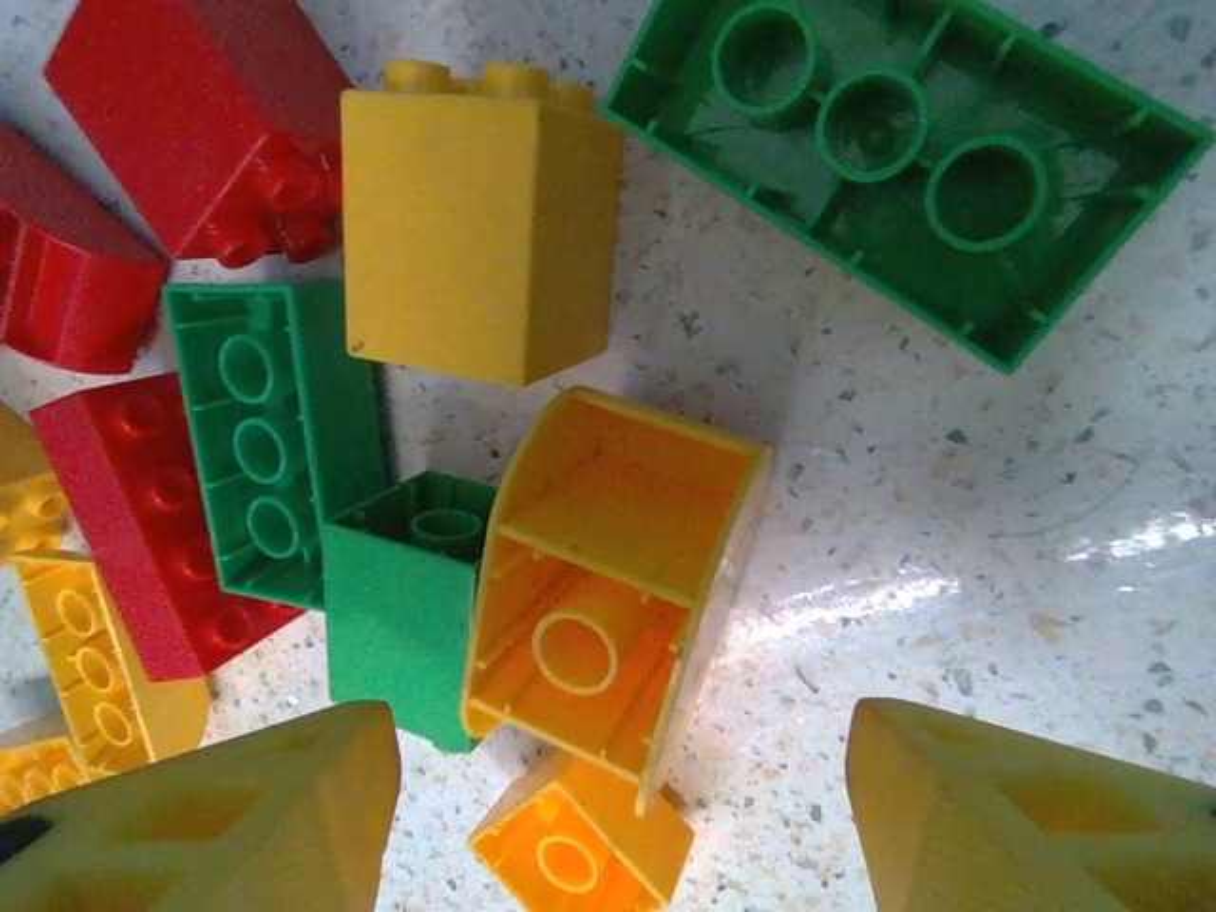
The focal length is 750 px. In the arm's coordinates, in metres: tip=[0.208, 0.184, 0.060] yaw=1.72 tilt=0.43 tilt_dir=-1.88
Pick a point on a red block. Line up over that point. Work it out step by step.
Red block: pixel (204, 99)
Spot straight below the gripper: (645, 703)
Offset right in the image ≈ -0.075 m
Offset up in the image ≈ 0.082 m
Image right, in the arm's axes = (cos(yaw), sin(yaw)) = (cos(1.72), sin(1.72)) = (-0.149, 0.989)
Image up, in the arm's axes = (-sin(yaw), cos(yaw)) = (-0.989, -0.149)
Move = offset right · image right + offset up · image up = -0.075 · (-0.149, 0.989) + 0.082 · (-0.989, -0.149) = (-0.070, -0.086) m
Target = tip + move = (0.208, 0.184) + (-0.070, -0.086) = (0.138, 0.098) m
Distance to move = √((-0.070)² + (-0.086)²) = 0.111 m
Already lined up (within 0.02 m)? 0.111 ≥ 0.02, so no
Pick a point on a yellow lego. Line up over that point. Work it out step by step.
Yellow lego: pixel (479, 181)
Spot straight below the gripper: (645, 703)
Offset right in the image ≈ -0.027 m
Offset up in the image ≈ 0.068 m
Image right, in the arm's axes = (cos(yaw), sin(yaw)) = (cos(1.72), sin(1.72)) = (-0.149, 0.989)
Image up, in the arm's axes = (-sin(yaw), cos(yaw)) = (-0.989, -0.149)
Move = offset right · image right + offset up · image up = -0.027 · (-0.149, 0.989) + 0.068 · (-0.989, -0.149) = (-0.063, -0.037) m
Target = tip + move = (0.208, 0.184) + (-0.063, -0.037) = (0.145, 0.147) m
Distance to move = √((-0.063)² + (-0.037)²) = 0.073 m
Already lined up (within 0.02 m)? 0.073 ≥ 0.02, so no
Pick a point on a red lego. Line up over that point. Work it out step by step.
Red lego: pixel (82, 280)
Spot straight below the gripper: (645, 703)
Offset right in the image ≈ -0.132 m
Offset up in the image ≈ 0.054 m
Image right, in the arm's axes = (cos(yaw), sin(yaw)) = (cos(1.72), sin(1.72)) = (-0.149, 0.989)
Image up, in the arm's axes = (-sin(yaw), cos(yaw)) = (-0.989, -0.149)
Move = offset right · image right + offset up · image up = -0.132 · (-0.149, 0.989) + 0.054 · (-0.989, -0.149) = (-0.034, -0.139) m
Target = tip + move = (0.208, 0.184) + (-0.034, -0.139) = (0.174, 0.045) m
Distance to move = √((-0.034)² + (-0.139)²) = 0.143 m
Already lined up (within 0.02 m)? 0.143 ≥ 0.02, so no
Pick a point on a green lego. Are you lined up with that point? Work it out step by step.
Green lego: pixel (280, 407)
Spot straight below the gripper: (645, 703)
Offset right in the image ≈ -0.083 m
Offset up in the image ≈ 0.031 m
Image right, in the arm's axes = (cos(yaw), sin(yaw)) = (cos(1.72), sin(1.72)) = (-0.149, 0.989)
Image up, in the arm's axes = (-sin(yaw), cos(yaw)) = (-0.989, -0.149)
Move = offset right · image right + offset up · image up = -0.083 · (-0.149, 0.989) + 0.031 · (-0.989, -0.149) = (-0.018, -0.087) m
Target = tip + move = (0.208, 0.184) + (-0.018, -0.087) = (0.190, 0.097) m
Distance to move = √((-0.018)² + (-0.087)²) = 0.089 m
Lined up (within 0.02 m)? 0.089 ≥ 0.02, so no
